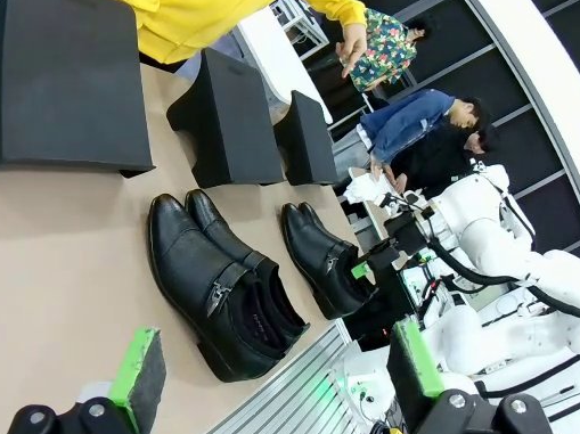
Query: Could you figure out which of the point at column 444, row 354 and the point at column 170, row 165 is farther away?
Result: the point at column 444, row 354
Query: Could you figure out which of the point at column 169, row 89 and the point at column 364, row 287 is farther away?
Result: the point at column 364, row 287
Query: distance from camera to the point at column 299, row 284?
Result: 833 mm
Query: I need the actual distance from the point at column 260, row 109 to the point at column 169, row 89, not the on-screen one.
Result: 185 mm
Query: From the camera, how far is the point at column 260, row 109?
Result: 804 mm
